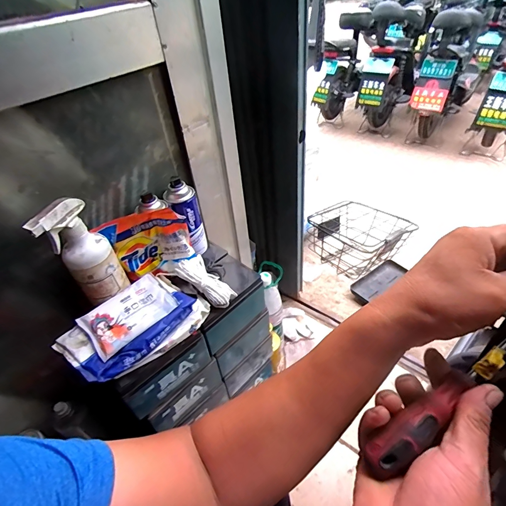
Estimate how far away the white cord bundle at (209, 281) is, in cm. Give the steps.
Edge pixels: (181, 260), (226, 307)
Actual size ≈ 11.4 cm
Size in pixels = √((226 − 181)² + (307 − 260)²) = 65 px
Focal length ≈ 330 px
Depth = focal length × actual size / size in pixels = 330 × 11.4 / 65 = 57.9 cm
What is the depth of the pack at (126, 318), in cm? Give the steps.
Edge pixels: (90, 341), (167, 288)
Actual size ≈ 14.3 cm
Size in pixels = √((167 − 90)² + (341 − 288)²) = 93 px
Depth = focal length × actual size / size in pixels = 330 × 14.3 / 93 = 50.7 cm
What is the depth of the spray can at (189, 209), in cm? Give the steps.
Edge pixels: (168, 183), (207, 248)
Actual size ≈ 14.3 cm
Size in pixels = √((207 − 168)² + (248 − 183)²) = 76 px
Depth = focal length × actual size / size in pixels = 330 × 14.3 / 76 = 62.1 cm
